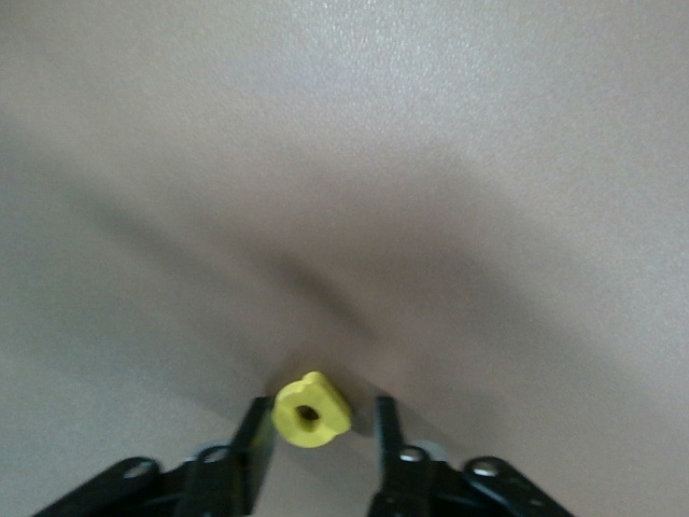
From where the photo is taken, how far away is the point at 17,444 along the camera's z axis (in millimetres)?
171

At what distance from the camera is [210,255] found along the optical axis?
5.55 inches

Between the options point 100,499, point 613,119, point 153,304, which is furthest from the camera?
point 153,304

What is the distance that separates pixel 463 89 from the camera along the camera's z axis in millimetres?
121

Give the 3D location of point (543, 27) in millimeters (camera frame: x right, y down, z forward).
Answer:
(54, -65, 115)

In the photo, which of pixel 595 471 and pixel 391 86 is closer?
pixel 391 86

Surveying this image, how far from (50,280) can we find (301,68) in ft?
0.38

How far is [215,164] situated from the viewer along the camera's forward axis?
13.2cm

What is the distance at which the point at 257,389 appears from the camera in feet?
0.51

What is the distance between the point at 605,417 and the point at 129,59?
0.20 meters

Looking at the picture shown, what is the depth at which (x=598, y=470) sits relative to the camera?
0.15 metres

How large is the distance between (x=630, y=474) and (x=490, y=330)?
82 millimetres

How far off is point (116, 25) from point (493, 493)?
0.16 meters

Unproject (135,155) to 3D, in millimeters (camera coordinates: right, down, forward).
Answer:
(-68, -34, 133)

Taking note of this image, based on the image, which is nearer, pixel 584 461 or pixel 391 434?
pixel 391 434

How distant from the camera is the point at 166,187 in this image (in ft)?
0.44

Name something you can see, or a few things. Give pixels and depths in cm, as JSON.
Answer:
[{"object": "yellow letter", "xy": [311, 410], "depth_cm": 15.1}]

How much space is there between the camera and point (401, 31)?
0.12 meters
